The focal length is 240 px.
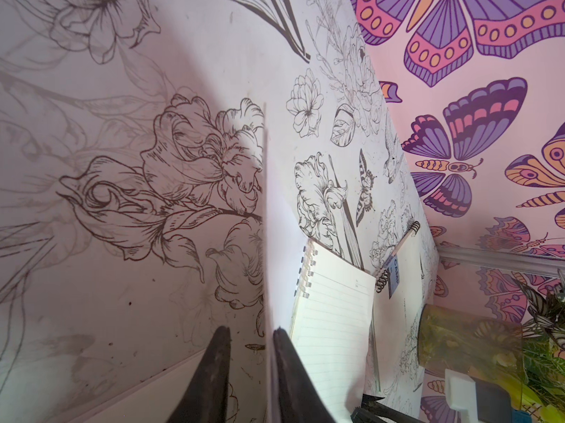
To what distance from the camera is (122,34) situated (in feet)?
0.356

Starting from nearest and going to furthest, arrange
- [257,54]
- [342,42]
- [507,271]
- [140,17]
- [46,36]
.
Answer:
1. [46,36]
2. [140,17]
3. [257,54]
4. [342,42]
5. [507,271]

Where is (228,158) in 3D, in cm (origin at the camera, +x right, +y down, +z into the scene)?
(-3.9, -3.5, 16.3)

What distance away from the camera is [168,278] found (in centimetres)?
13.2

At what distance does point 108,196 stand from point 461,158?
0.581 meters

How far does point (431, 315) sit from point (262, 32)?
0.678m

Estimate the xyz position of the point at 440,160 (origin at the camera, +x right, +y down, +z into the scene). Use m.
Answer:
(0.309, -0.096, 0.516)

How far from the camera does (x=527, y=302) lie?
683mm

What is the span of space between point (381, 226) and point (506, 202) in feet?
1.166

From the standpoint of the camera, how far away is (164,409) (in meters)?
0.132

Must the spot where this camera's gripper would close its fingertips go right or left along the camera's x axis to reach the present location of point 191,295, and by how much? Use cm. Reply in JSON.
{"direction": "left", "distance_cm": 4.5}

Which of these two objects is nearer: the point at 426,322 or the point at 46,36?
the point at 46,36

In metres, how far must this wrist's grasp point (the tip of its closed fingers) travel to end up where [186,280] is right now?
0.067

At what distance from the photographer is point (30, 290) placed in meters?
0.086

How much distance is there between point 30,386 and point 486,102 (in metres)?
0.556

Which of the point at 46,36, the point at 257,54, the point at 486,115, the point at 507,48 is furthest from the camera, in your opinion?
the point at 486,115

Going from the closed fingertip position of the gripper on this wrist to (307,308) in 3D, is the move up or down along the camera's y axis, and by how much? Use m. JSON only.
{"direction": "down", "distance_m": 0.042}

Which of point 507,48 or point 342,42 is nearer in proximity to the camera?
point 342,42

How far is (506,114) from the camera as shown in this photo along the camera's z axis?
0.404 m

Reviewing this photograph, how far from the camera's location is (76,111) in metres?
0.096

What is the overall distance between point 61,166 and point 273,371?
0.390 feet

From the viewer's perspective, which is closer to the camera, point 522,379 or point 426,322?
point 522,379

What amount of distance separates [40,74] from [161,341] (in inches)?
5.33

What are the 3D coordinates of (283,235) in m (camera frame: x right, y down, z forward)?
(-0.001, 0.020, 0.211)

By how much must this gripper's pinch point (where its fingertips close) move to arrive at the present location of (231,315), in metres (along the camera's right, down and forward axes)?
(-0.025, 0.021, 0.074)

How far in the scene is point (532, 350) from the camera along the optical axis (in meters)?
0.510

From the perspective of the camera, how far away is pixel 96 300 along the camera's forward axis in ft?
0.342
